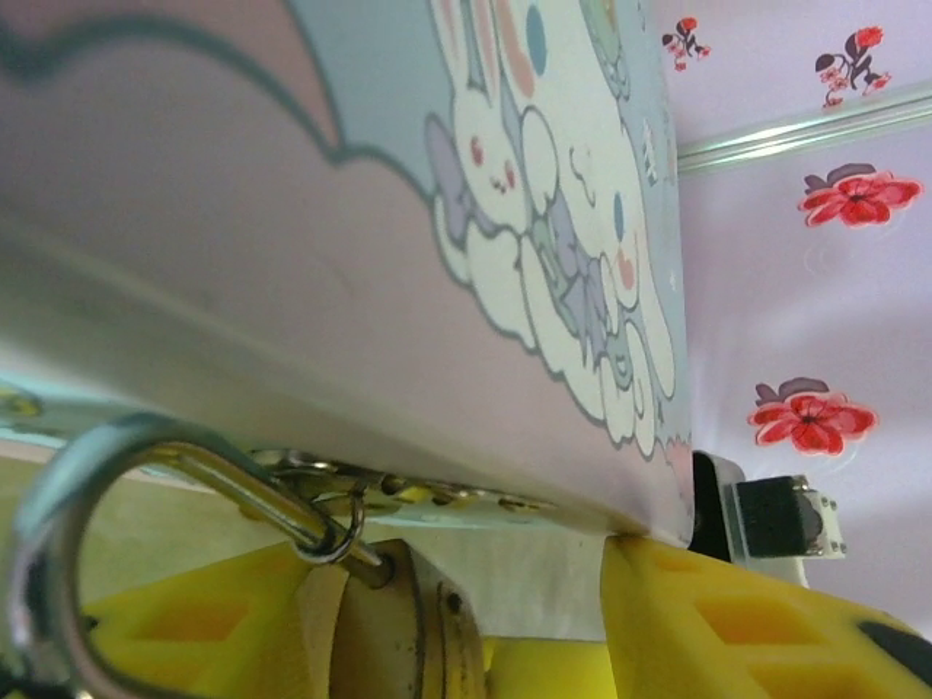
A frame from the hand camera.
Measured at the fingertips, my distance to the tiny brass-gold metal padlock near (409,635) is 1.9 cm.
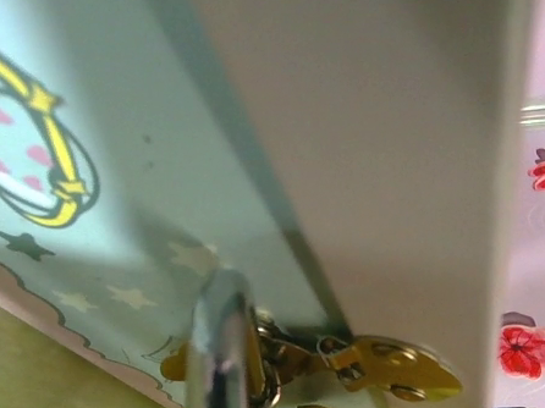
Measured at the fingertips, my distance to the padlock near (221,382) is 4.3 cm.
